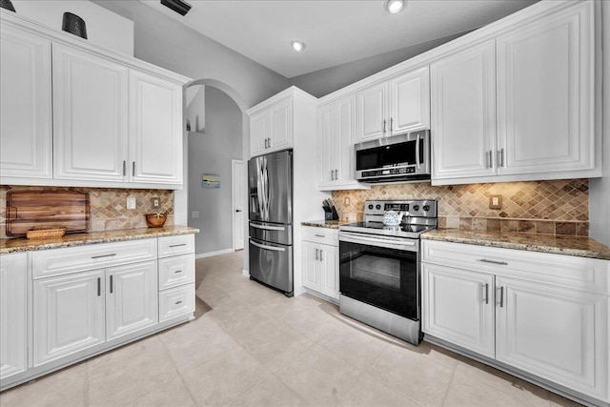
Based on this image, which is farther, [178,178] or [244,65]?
[244,65]

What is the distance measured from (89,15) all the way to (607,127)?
4.20 metres

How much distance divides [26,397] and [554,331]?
3.26m

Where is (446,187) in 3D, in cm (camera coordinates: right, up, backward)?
(144, 17, -247)

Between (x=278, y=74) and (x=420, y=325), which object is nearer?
(x=420, y=325)

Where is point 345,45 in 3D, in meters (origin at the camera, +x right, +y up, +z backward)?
(0.52, 2.04, -3.12)

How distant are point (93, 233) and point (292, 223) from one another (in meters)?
1.92

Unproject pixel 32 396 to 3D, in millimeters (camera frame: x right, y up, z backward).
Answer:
(-1693, -1204, -1508)

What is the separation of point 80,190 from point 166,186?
0.70 meters

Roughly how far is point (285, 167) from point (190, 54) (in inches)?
71.5

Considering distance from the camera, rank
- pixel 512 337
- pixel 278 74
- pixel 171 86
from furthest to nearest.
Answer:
1. pixel 278 74
2. pixel 171 86
3. pixel 512 337

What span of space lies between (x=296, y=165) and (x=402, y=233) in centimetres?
151

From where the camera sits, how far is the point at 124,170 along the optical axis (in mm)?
2225

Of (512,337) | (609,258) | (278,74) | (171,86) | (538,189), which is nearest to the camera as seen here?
(609,258)

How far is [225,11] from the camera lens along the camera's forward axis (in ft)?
8.72

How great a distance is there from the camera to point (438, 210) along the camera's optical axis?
2.52m

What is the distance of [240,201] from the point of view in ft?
18.7

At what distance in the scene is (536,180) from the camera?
1.85m

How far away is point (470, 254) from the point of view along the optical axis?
1.77 metres

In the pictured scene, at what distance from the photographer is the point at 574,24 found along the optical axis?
160 cm

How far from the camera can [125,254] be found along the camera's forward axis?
2.01 m

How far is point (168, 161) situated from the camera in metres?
2.49

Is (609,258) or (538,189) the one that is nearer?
(609,258)
